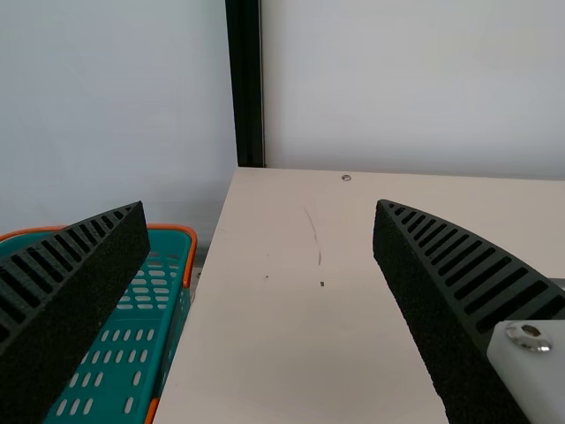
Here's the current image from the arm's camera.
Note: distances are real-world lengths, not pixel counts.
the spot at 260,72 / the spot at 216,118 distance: 0.108 m
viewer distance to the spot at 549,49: 0.463 m
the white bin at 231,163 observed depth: not found
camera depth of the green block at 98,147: no green block in this image
